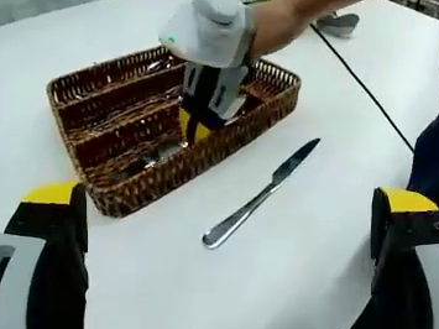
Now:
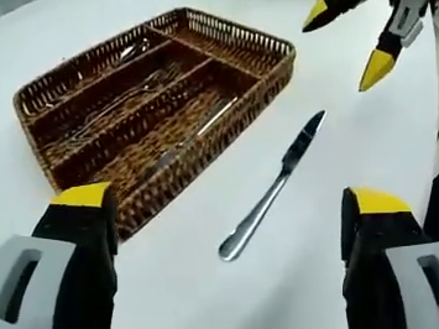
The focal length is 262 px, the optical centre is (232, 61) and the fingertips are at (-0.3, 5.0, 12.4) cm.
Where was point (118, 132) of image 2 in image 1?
[135, 129]
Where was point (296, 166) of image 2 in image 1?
[283, 181]
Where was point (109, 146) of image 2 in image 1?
[126, 139]
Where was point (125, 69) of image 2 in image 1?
[149, 79]
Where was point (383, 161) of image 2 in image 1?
[367, 188]
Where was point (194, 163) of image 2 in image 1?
[196, 163]
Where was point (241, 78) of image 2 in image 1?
[249, 100]
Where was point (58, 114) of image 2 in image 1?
[86, 106]
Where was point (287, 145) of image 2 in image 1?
[280, 162]
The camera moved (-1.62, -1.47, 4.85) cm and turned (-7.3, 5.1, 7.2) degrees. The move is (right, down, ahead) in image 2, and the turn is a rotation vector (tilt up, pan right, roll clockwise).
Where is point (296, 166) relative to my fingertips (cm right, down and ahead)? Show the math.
In image 1: (283, 181)
Lens distortion: large, but it mostly cancels out here
With the camera's turn undone = (283, 181) rotated by (7.3, -5.1, -7.2) degrees = (269, 136)
Shift in y = 136 − 166 = -30 px
Pixels from centre = 136 − 61 = 75 px
Depth = (focal length × move down − pixels from centre × move ahead) / shift = (262 × (-1.47) − 75 × 4.85) / (-30) = (-385.14 − 363.75) / (-30) = -748.89 / (-30) = 25.0 cm
Right of the camera ≈ 6.7 cm
Down from the camera ≈ 10.9 cm
From the fingertips = (right, down, depth) − fingertips = (6.7, 10.9, 25.0) − (-0.3, 5.0, 12.4) = (7.0, 5.9, 12.6) cm
Between the fingers? no
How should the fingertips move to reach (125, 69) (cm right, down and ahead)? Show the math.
In image 1: (149, 79)
Lens distortion: small
With the camera's turn undone = (149, 79) rotated by (7.3, -5.1, -7.2) degrees = (124, 58)
Shift in y = 58 − 69 = -11 px
Pixels from centre = 58 − 61 = -3 px
Depth = (focal length × move down − pixels from centre × move ahead) / shift = (262 × (-1.47) − (-3) × 4.85) / (-11) = (-385.14 − (-14.55)) / (-11) = -370.59 / (-11) = 33.7 cm
Right of the camera ≈ -14.6 cm
Down from the camera ≈ 1.1 cm
From the fingertips = (right, down, depth) − fingertips = (-14.6, 1.1, 33.7) − (-0.3, 5.0, 12.4) = (-14.3, -3.9, 21.3) cm
Between the fingers? no
